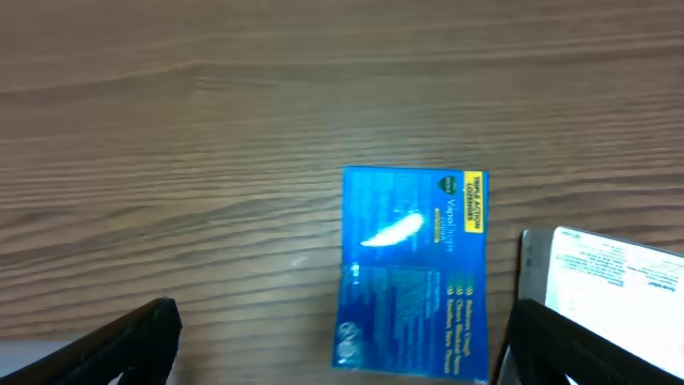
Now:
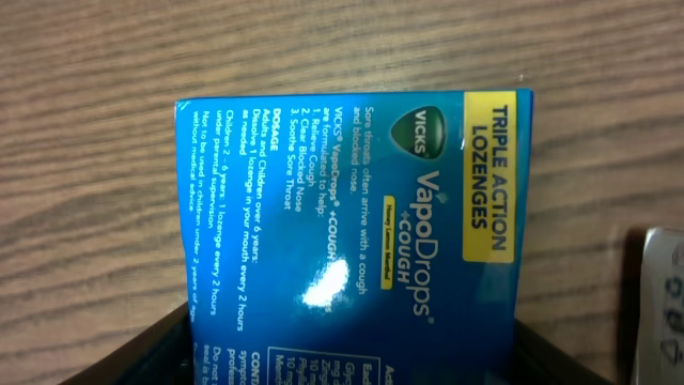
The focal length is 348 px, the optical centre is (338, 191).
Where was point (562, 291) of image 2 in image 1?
[491, 260]
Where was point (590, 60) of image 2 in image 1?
[501, 159]
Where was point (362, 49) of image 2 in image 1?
[403, 145]
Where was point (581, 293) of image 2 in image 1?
[500, 261]
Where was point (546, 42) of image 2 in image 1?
[483, 149]
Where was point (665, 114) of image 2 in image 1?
[532, 184]
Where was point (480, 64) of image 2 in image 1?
[455, 156]
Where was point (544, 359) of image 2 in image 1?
on the gripper
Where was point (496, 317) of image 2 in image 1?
on the gripper
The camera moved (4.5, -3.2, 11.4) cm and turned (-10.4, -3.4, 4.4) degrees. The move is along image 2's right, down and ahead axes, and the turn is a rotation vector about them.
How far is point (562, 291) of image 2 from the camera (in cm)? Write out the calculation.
Same point in image 1: (491, 260)
Lens distortion: small
Corrected for the turn = (491, 260) rotated by (10.4, 3.4, -4.4) degrees = (516, 184)
Disparity in y = 184 - 291 = -107 px
Pixels from centre = 184 - 191 = -7 px
Depth = (focal length · move down - pixels from centre · move ahead) / disparity = (348 · (-3.2) - (-7) · 11.4) / (-107) = (-1113.6 - (-79.8)) / (-107) = -1033.8 / (-107) = 9.7 cm
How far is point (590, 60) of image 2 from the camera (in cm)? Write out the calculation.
Same point in image 1: (501, 159)
Lens distortion: small
Corrected for the turn = (501, 159) rotated by (10.4, 3.4, -4.4) degrees = (528, 77)
Disparity in x = 528 - 590 = -62 px
Pixels from centre = 528 - 338 = 190 px
Depth = (focal length · move right - pixels from centre · move ahead) / disparity = (348 · 4.5 - 190 · 11.4) / (-62) = (1566 - 2166) / (-62) = -600 / (-62) = 9.7 cm
